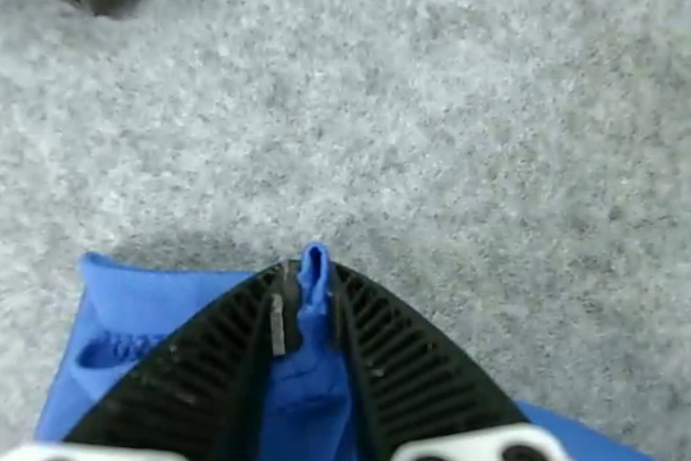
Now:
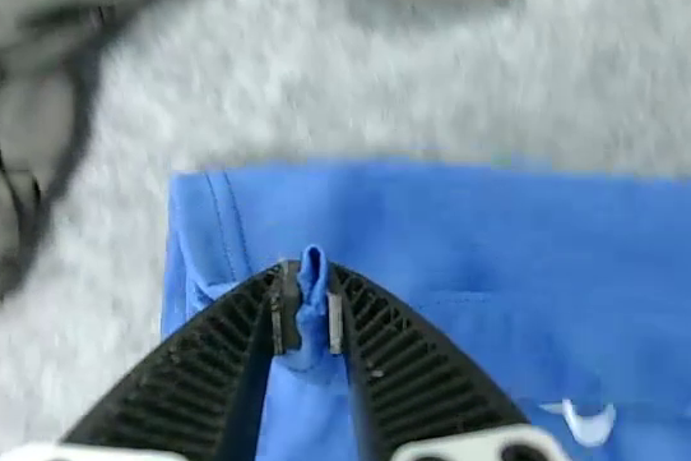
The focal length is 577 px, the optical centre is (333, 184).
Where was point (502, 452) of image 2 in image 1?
on the gripper
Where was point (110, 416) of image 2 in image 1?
on the gripper
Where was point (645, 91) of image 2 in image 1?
out of view
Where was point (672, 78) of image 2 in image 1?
out of view
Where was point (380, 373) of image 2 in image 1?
on the gripper
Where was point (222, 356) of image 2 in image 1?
on the gripper
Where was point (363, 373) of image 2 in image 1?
on the gripper
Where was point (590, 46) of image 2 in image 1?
out of view
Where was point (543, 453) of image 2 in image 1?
on the gripper
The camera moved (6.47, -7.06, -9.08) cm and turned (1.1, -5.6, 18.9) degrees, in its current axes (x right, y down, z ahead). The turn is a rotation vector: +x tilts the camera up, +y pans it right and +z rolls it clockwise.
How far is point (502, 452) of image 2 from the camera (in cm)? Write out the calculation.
Match in image 1: it moves with the camera, so can't triangulate
Depth by eye ≈ 7.5 cm
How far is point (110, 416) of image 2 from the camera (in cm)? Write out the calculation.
Match in image 1: it moves with the camera, so can't triangulate
Depth by eye ≈ 8.3 cm
